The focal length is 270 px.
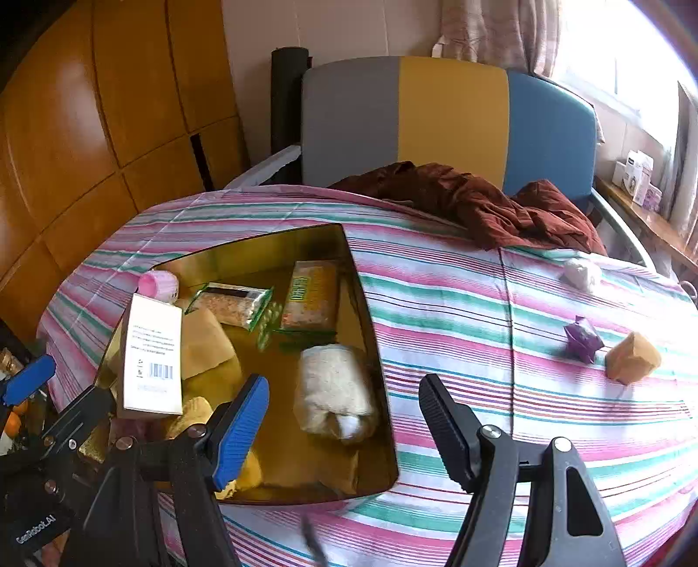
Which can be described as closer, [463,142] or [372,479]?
[372,479]

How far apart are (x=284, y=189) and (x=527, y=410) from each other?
563 millimetres

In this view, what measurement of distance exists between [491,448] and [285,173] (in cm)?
112.7

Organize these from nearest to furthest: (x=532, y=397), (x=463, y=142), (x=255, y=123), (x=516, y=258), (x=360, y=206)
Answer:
(x=532, y=397), (x=516, y=258), (x=360, y=206), (x=463, y=142), (x=255, y=123)

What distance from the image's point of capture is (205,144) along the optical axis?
96.3cm

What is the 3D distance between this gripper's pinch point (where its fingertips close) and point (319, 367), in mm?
59

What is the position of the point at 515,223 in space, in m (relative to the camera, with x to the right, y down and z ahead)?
(0.258, -0.121, 0.327)

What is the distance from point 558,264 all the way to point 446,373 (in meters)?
0.286

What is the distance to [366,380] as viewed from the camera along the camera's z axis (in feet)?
0.582

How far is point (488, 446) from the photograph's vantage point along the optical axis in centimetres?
6.5

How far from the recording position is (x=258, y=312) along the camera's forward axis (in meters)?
0.276

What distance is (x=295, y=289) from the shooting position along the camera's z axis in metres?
0.277

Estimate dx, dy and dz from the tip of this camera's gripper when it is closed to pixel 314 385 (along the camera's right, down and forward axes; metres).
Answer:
(-0.020, 0.018, 0.043)

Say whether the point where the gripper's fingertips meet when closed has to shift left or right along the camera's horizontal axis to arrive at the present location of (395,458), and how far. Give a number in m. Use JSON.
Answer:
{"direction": "right", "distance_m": 0.028}

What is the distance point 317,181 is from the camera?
38.37 inches

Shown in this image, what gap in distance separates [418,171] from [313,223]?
0.197 meters

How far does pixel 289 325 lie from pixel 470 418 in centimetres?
19.8

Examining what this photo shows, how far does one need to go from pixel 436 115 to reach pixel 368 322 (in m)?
0.842

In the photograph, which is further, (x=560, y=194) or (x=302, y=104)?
(x=302, y=104)

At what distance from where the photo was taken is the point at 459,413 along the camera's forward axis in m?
0.082

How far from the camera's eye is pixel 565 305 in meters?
0.261

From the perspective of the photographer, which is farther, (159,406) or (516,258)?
(516,258)

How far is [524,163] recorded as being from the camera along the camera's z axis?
65.3cm

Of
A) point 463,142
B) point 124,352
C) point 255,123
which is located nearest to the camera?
point 124,352

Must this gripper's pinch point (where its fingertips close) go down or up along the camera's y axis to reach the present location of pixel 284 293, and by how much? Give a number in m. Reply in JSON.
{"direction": "up", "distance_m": 0.049}

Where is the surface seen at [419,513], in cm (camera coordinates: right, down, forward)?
(5.3, 14.6, 14.0)

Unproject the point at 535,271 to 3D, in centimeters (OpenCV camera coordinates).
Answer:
(27.2, -4.6, 30.6)
